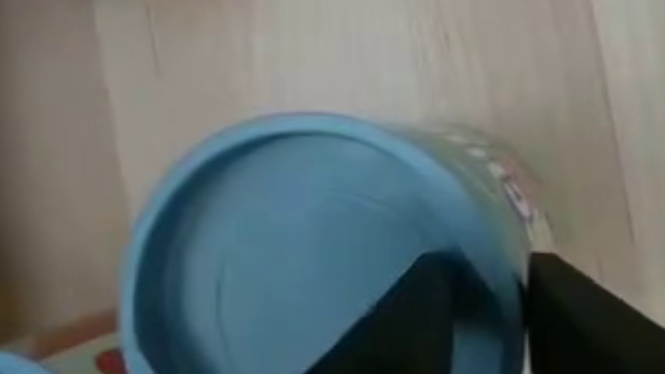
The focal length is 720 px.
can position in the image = [302, 282]
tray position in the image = Not in frame
